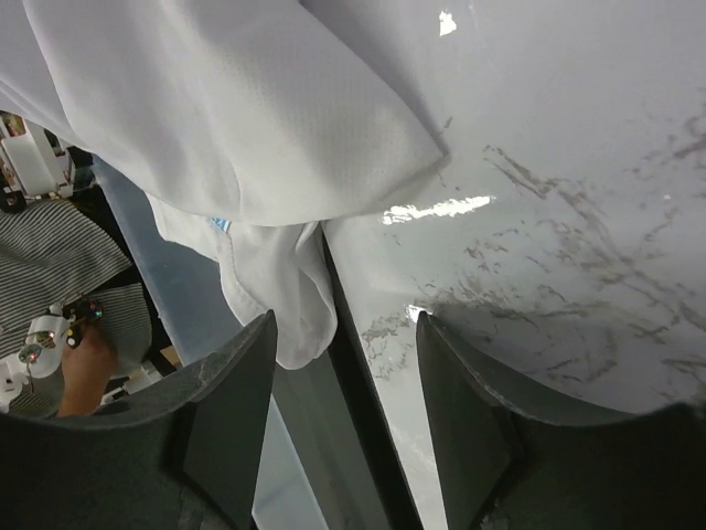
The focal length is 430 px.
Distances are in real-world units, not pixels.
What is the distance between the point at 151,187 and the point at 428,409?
15.9cm

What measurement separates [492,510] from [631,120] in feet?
0.241

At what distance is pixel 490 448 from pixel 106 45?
17.7 cm

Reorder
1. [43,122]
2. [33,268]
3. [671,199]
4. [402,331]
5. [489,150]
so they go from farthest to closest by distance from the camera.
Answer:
[33,268] > [43,122] > [402,331] > [489,150] > [671,199]

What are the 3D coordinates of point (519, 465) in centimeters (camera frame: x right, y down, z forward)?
(2.4, 2.9, 6.1)

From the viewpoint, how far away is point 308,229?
0.169 m

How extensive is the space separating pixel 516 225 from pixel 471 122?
0.090ft

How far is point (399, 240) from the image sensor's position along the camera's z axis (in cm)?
14.4

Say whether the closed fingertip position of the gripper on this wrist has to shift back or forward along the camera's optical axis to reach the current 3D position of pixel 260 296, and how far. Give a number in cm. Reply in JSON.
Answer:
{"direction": "forward", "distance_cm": 3.5}

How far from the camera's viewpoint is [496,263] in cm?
11.5

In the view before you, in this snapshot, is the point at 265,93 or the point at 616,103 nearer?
the point at 616,103

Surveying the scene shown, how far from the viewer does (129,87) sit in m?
0.166

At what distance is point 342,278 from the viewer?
185mm

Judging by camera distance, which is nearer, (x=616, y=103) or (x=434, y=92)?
(x=616, y=103)

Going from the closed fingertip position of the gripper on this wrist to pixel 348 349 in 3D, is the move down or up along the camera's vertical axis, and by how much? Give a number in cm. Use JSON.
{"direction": "down", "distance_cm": 2.0}

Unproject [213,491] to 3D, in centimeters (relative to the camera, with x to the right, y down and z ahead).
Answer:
(-2.7, 4.4, 8.3)

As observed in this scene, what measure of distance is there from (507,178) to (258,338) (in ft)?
0.256

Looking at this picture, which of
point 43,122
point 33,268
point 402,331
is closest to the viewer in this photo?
point 402,331

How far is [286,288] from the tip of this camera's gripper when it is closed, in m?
0.045

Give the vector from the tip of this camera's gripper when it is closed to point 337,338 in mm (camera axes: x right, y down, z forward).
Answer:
(-5, 15, 66)

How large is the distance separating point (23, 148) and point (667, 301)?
2.991 feet

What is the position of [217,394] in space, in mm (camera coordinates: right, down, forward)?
(-27, 26, 86)

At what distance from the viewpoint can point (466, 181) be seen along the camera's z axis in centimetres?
11.3

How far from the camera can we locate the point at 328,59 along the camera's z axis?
11.4 centimetres

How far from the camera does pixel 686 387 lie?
88 mm

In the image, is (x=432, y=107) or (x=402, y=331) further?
(x=402, y=331)

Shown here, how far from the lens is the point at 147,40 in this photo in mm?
156
